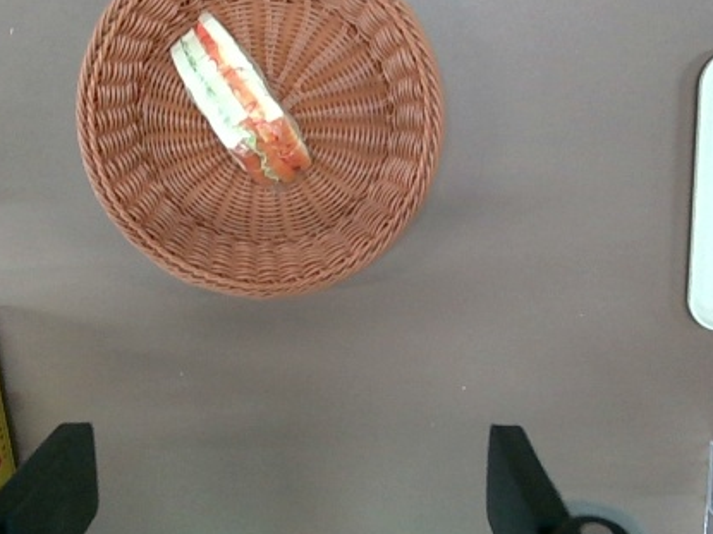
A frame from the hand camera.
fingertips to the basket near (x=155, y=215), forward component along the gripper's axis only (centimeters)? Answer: 41.6
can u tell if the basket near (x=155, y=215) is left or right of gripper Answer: left
